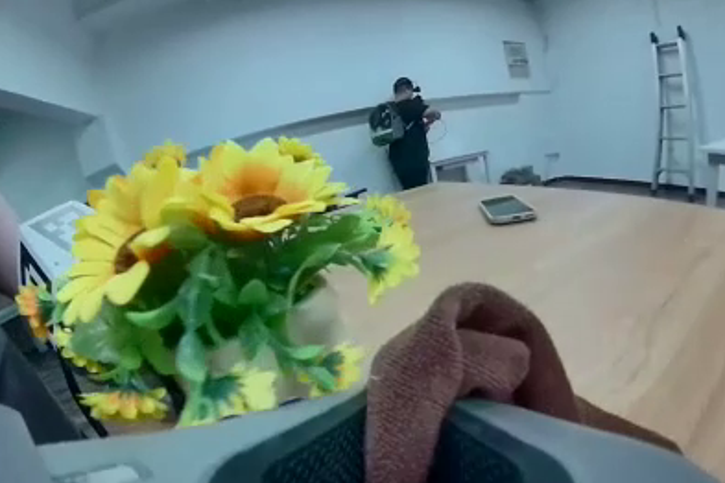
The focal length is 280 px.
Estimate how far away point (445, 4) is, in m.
2.85
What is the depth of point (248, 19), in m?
2.22
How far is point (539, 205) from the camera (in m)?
0.52
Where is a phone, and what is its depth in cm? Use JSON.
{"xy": [500, 211], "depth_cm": 50.2}
